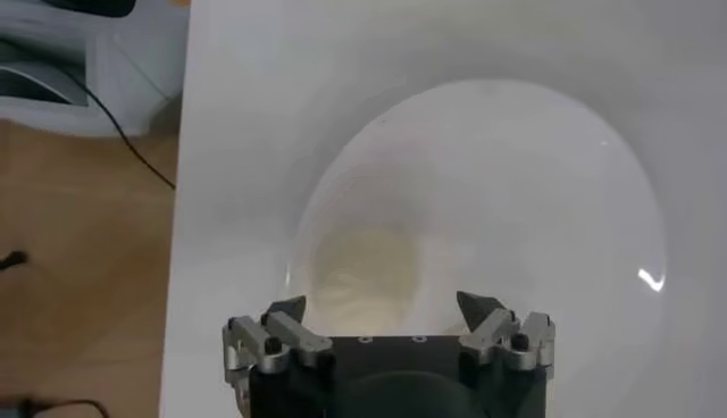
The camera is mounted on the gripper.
| farther target (point <28, 111>, point <311, 237>) | Point <28, 111> |
| larger camera distance point <377, 261> or point <3, 140> | Point <3, 140> |
| depth reading for the baozi at <362, 273> | 0.289m |
| the baozi at <362, 273> / point <28, 111> distance | 0.813m |
| point <326, 132>–point <192, 108> distance | 0.096m |
| estimated depth of point <192, 108> | 0.266m |
| point <326, 132> z distance from camera | 0.284m |
